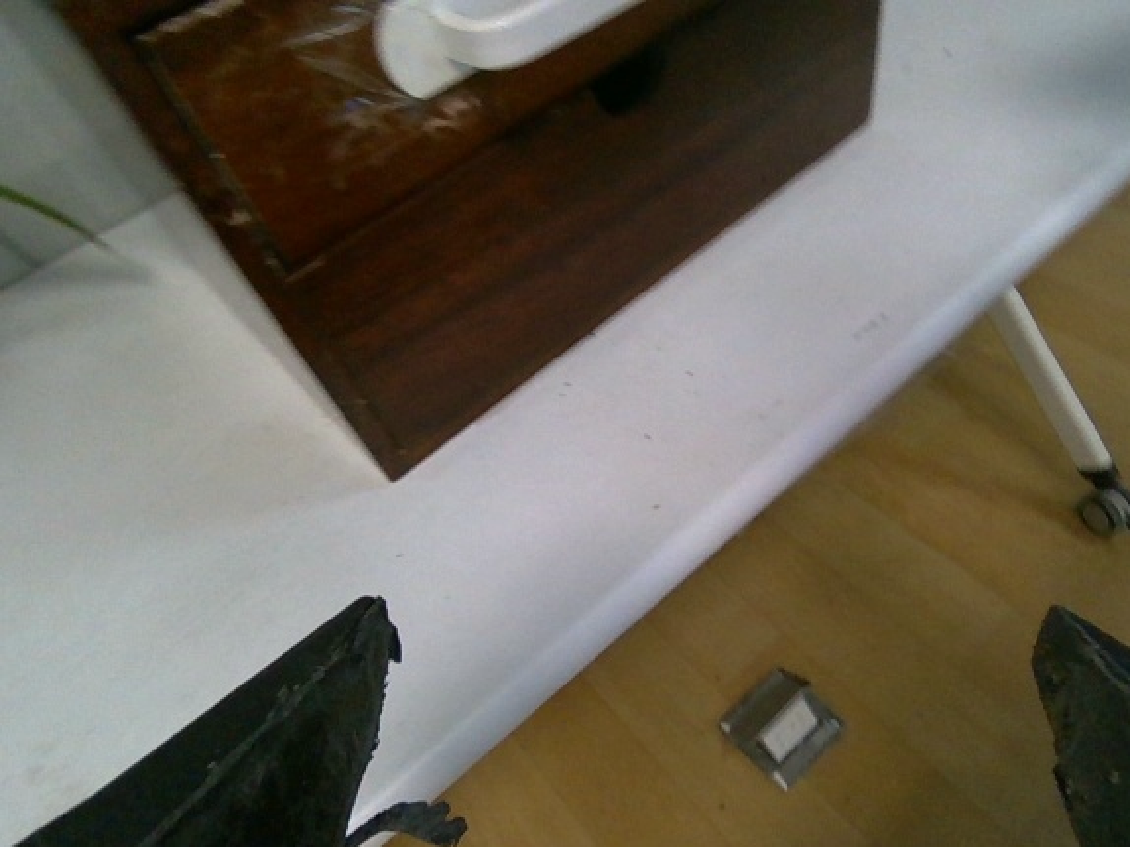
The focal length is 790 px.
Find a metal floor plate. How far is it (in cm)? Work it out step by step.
Position in the image: (782, 727)
Edge pixels: (750, 691), (818, 759)
Span in pixels = √((818 - 750)² + (759 - 691)²) = 96 px
Real span ≈ 12.3 cm
Distance from the camera = focal length · real span / span in pixels = 790 · 12.3 / 96 = 101.2 cm
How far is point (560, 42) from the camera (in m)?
0.295
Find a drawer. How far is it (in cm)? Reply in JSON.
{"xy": [278, 119], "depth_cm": 24.4}
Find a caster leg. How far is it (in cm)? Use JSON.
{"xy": [1101, 509], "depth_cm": 114.5}
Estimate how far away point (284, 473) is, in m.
0.379
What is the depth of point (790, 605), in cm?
115.8
